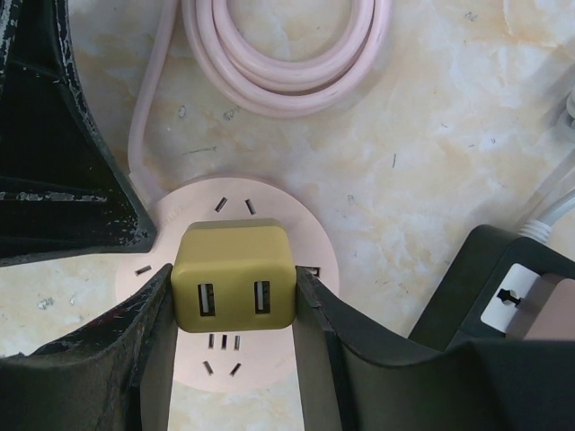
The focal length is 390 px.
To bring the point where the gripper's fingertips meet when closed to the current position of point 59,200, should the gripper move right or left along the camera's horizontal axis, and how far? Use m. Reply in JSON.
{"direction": "left", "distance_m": 0.063}

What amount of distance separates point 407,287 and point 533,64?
0.450ft

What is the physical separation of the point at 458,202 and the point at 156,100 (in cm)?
17.2

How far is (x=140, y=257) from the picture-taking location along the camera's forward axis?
0.576 ft

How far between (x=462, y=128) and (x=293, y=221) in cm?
10.9

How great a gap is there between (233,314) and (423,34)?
6.88 inches

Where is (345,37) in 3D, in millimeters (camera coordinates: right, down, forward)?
(27, -85, 188)

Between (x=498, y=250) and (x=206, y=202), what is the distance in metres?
0.146

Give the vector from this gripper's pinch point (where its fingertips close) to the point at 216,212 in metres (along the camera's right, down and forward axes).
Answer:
(-0.015, -0.023, 0.030)

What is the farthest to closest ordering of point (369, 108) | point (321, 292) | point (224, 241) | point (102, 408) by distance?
point (369, 108) > point (224, 241) > point (321, 292) > point (102, 408)

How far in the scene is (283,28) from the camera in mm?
197

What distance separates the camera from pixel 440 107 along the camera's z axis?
0.705ft

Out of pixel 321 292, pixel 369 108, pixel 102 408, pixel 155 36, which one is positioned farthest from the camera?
pixel 369 108

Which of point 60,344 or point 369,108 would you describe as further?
point 369,108

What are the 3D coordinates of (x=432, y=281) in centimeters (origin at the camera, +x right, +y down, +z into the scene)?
(8.2, 3.8, 23.0)

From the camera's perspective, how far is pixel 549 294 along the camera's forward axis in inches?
7.63

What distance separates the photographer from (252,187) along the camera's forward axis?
179 millimetres

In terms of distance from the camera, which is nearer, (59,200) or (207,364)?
(59,200)

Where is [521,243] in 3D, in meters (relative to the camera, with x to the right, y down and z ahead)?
(0.113, 0.014, 0.199)

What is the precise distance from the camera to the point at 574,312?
177 millimetres

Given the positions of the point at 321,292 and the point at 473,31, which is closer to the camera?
the point at 321,292

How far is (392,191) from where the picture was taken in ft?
0.716

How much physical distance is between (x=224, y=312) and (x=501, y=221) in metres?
0.180

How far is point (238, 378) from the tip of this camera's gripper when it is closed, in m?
0.075

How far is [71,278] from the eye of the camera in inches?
7.90

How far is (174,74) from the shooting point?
0.193 metres

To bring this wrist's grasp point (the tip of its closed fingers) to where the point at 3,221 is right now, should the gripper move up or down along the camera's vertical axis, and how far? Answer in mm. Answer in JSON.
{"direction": "up", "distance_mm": 19}
